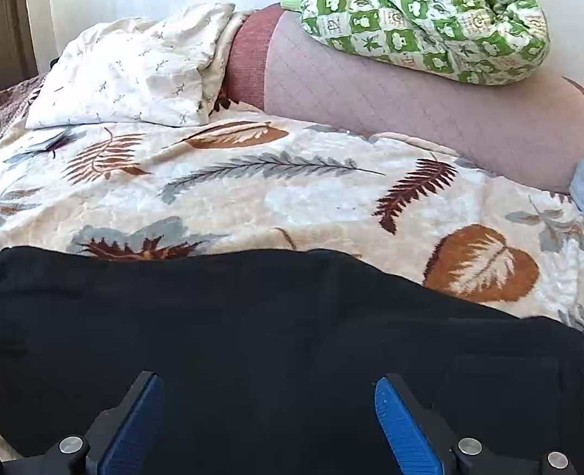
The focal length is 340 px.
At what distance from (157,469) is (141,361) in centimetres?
7.0

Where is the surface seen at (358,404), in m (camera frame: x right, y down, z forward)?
(0.039, 0.091, 0.168)

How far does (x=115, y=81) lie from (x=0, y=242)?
1.160ft

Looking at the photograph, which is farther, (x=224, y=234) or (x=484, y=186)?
(x=484, y=186)

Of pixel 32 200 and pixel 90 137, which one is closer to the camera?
pixel 32 200

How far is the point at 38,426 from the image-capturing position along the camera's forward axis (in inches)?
5.46

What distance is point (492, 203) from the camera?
15.45 inches

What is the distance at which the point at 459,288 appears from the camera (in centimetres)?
27.1

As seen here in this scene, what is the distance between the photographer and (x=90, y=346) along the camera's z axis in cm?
18.4

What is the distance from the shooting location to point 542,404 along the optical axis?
6.43 inches

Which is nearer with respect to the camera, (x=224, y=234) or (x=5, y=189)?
(x=224, y=234)

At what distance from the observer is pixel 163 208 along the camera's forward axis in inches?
12.88

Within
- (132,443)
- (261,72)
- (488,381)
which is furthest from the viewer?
(261,72)

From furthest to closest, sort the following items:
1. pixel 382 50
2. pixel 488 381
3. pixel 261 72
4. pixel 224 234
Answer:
pixel 261 72 > pixel 382 50 > pixel 224 234 > pixel 488 381

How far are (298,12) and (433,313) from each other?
0.572 metres

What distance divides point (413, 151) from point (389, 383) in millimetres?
452

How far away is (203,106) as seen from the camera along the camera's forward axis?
51.5 cm

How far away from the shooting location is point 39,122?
19.32 inches

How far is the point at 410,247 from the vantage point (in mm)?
302

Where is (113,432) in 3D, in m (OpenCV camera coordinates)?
(-0.047, 0.049, 0.067)

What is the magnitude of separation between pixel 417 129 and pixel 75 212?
509mm

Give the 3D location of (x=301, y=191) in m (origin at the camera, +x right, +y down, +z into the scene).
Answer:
(0.010, -0.050, 0.364)

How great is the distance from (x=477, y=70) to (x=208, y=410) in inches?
21.41
